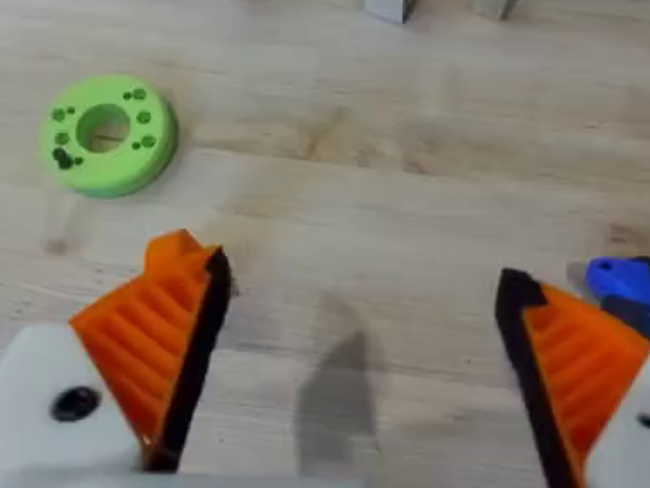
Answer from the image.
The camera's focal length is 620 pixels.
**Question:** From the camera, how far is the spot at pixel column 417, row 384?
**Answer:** Approximately 39 cm

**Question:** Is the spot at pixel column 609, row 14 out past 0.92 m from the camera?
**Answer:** No

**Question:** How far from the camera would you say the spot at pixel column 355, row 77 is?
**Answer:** Approximately 45 cm

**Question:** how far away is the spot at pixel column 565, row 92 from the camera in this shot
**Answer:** Approximately 44 cm

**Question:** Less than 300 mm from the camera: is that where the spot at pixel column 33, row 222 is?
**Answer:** No

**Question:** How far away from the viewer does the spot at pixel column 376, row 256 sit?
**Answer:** Approximately 41 cm

